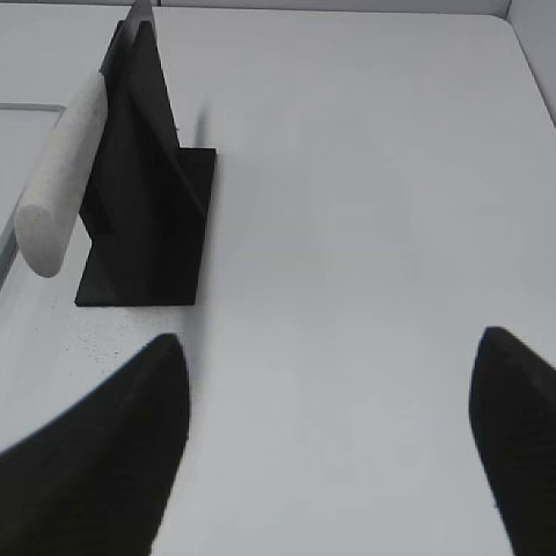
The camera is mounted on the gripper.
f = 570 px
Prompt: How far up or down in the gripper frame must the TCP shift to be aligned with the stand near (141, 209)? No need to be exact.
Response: Down 5 cm.

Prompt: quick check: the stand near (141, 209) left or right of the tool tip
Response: Left.

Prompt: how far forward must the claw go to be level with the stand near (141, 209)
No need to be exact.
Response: Approx. 25 cm.

